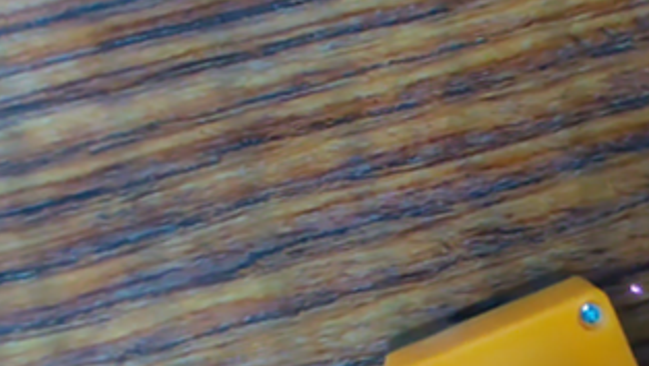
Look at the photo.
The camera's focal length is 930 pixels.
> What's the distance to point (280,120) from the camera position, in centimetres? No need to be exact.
~33 cm
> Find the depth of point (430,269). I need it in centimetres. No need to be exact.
~33 cm
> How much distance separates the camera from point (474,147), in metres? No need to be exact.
~0.33 m
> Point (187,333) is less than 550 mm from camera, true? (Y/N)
Y
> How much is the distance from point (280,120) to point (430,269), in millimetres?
~75 mm
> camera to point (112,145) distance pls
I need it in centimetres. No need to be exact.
~34 cm
